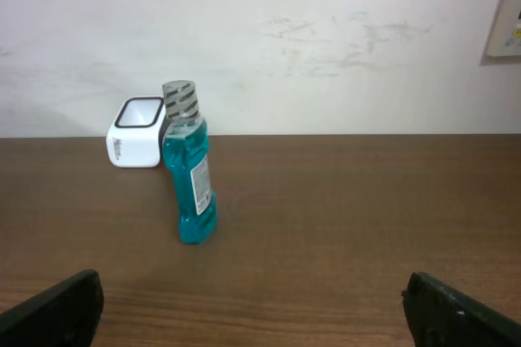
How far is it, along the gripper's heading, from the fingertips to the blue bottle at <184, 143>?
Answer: Roughly 21.0 centimeters.
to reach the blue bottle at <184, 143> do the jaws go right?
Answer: Nope.
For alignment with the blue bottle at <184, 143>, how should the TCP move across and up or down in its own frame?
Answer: Left by 6.5 centimeters and down by 2.7 centimeters.
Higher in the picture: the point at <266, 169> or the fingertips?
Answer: The point at <266, 169>.
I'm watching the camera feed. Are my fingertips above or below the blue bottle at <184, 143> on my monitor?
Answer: Below.
